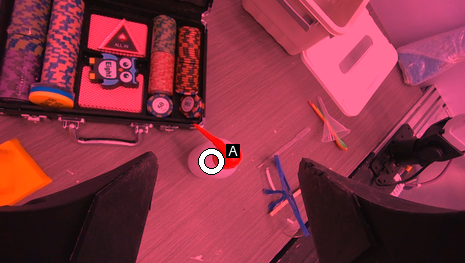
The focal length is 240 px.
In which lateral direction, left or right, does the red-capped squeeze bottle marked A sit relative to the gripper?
left
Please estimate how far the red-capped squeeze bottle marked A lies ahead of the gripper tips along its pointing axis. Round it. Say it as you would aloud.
nine centimetres
